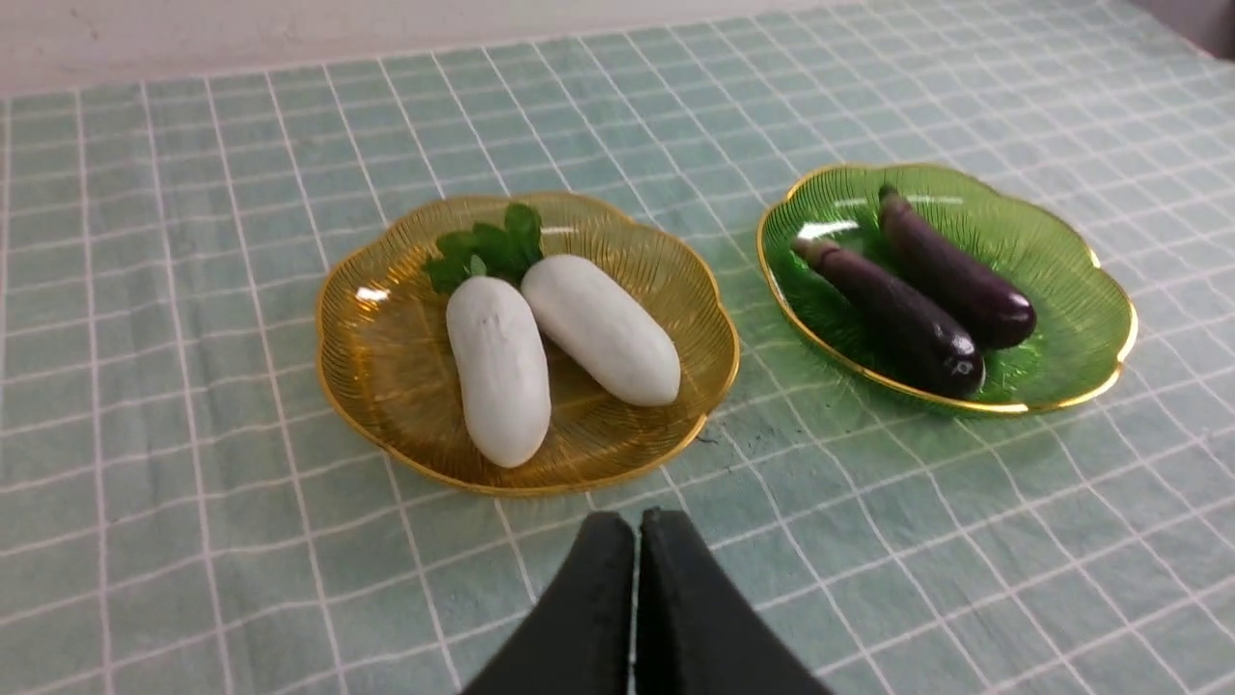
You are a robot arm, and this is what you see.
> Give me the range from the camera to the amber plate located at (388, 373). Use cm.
Approximately 51.5 centimeters.
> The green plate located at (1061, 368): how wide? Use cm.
24.3 centimeters, roughly.
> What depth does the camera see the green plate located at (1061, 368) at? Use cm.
Maybe 57.4 centimeters.
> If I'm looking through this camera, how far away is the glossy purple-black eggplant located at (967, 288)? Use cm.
Depth: 57.5 centimeters.
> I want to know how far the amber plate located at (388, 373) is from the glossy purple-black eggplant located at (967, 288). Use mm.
I'd say 374 millimeters.
